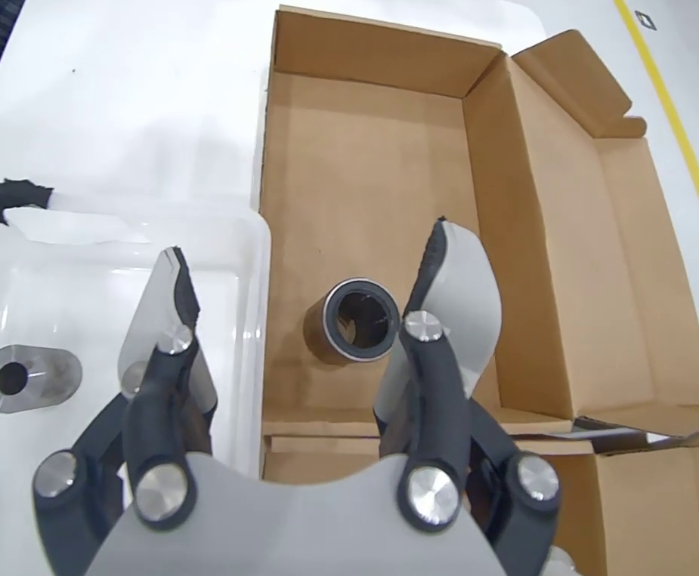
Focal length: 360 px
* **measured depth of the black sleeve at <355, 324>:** 273 mm
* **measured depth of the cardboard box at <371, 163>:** 332 mm
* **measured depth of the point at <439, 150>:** 355 mm
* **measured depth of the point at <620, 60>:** 1539 mm
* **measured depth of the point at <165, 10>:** 318 mm
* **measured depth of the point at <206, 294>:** 274 mm
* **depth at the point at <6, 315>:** 234 mm
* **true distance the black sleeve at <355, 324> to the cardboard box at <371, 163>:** 155 mm
